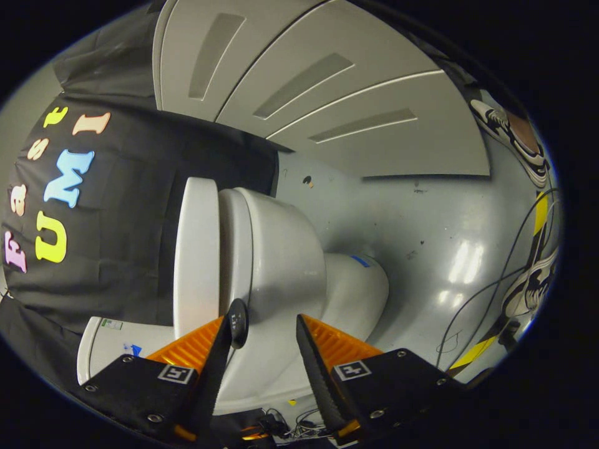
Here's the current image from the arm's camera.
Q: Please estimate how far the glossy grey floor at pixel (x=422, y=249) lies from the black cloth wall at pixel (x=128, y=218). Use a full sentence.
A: The distance separating the glossy grey floor at pixel (x=422, y=249) and the black cloth wall at pixel (x=128, y=218) is roughly 112.0 cm.
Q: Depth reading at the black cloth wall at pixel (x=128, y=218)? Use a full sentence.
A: From the lens, the black cloth wall at pixel (x=128, y=218) is about 71.7 cm away.
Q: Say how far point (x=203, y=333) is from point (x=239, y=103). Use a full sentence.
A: The Euclidean distance from point (x=203, y=333) to point (x=239, y=103) measures 32.3 cm.
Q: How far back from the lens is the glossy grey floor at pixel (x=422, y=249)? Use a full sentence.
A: The glossy grey floor at pixel (x=422, y=249) has a depth from the camera of 39.1 cm.
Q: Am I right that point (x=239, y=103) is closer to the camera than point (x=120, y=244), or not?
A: yes
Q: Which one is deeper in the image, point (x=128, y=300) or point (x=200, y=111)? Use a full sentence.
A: Measured from the camera, the farther of point (x=200, y=111) and point (x=128, y=300) is point (x=128, y=300).
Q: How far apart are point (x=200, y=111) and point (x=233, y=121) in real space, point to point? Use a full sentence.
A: distance from point (x=200, y=111) to point (x=233, y=121) is roughly 6.5 cm
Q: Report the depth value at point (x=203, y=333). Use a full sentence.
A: Relative to the camera, point (x=203, y=333) sits at a depth of 10.0 cm.
